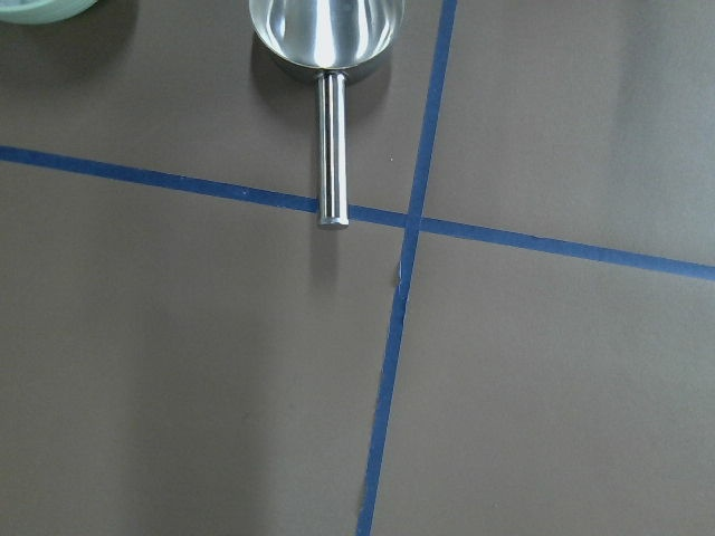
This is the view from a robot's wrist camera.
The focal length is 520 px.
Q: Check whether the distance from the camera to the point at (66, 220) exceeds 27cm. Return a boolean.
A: True
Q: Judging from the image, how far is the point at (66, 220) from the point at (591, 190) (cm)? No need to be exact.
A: Roughly 37cm.
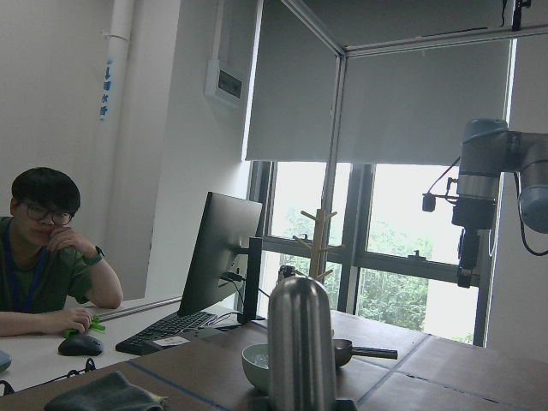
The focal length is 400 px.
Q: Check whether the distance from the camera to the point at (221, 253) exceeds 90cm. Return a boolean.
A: True
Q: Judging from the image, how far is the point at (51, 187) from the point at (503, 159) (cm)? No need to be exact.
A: Roughly 135cm.
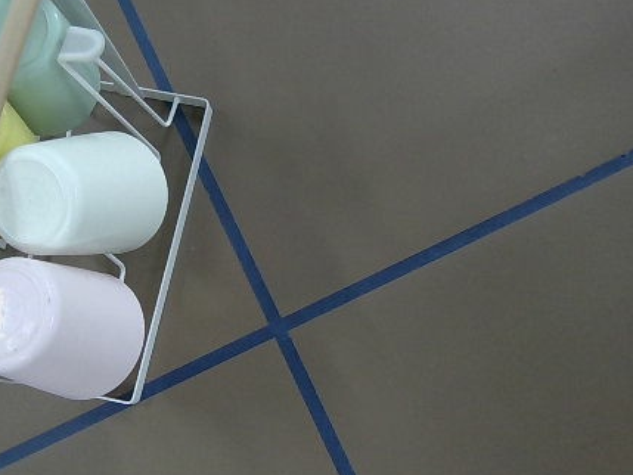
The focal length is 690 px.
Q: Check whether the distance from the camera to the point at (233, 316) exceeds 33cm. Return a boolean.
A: True
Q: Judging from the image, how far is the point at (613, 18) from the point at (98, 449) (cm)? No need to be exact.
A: Roughly 48cm.
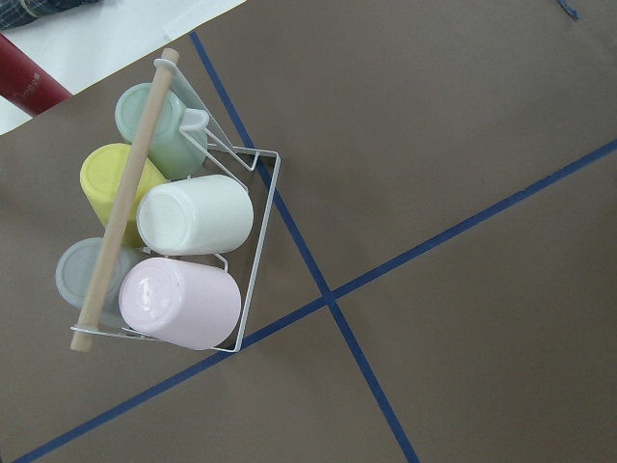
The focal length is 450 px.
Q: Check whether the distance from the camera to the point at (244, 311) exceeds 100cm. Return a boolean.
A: False
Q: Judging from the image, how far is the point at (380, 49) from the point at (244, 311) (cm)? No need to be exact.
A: Roughly 35cm.
